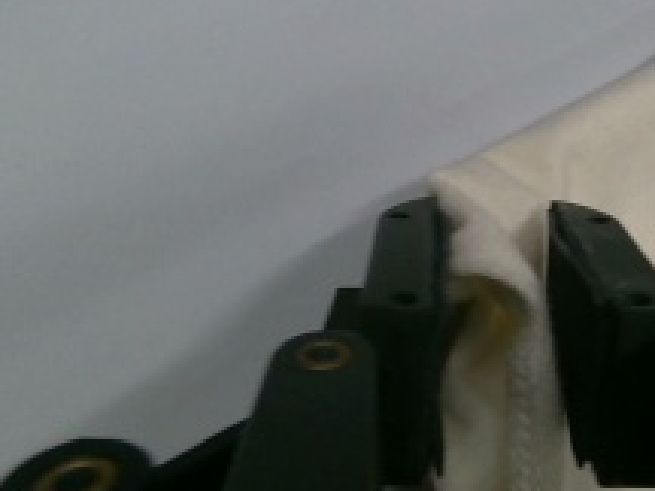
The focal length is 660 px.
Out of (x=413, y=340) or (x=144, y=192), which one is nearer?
(x=413, y=340)

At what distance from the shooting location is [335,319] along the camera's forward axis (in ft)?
0.278

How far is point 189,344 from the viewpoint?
0.103 m

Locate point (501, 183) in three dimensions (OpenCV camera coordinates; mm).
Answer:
(27, -10, 98)

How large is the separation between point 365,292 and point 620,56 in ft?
0.334

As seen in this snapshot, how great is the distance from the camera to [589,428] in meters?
0.073

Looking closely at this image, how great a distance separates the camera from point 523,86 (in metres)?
0.133

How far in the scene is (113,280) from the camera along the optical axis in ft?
0.349

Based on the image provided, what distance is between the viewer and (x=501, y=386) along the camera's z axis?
0.271ft

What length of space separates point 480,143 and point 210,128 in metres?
0.050

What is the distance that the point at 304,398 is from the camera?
0.064 meters

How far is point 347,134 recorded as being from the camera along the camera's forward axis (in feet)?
0.402

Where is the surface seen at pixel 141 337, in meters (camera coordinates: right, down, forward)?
(-0.027, 0.014, 0.103)

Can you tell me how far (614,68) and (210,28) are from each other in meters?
0.086

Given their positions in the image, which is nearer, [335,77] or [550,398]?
[550,398]

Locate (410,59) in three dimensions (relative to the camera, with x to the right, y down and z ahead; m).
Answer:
(0.017, -0.038, 0.132)

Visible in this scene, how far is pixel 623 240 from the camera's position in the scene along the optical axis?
8.2 cm

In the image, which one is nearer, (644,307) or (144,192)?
(644,307)

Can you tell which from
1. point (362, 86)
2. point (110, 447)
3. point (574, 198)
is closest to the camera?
point (110, 447)

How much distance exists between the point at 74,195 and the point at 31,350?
0.98 inches

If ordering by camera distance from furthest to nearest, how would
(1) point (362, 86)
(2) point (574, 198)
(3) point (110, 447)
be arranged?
1. (1) point (362, 86)
2. (2) point (574, 198)
3. (3) point (110, 447)

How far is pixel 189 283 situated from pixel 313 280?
0.75 inches
